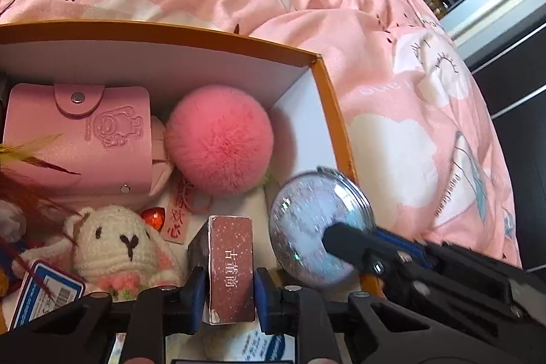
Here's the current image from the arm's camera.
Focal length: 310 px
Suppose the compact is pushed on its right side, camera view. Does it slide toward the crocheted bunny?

yes

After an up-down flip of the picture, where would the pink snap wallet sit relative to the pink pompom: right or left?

left

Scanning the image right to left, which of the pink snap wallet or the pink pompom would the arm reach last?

the pink snap wallet

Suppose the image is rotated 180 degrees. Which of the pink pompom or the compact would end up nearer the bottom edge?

the pink pompom

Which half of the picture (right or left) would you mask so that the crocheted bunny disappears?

left

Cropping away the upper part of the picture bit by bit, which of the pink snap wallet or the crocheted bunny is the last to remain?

the crocheted bunny

